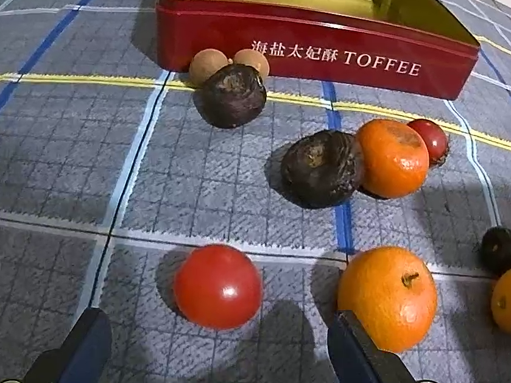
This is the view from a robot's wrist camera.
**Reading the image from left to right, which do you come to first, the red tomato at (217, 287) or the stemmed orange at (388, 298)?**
the red tomato

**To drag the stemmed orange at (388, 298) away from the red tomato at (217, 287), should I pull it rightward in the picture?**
yes

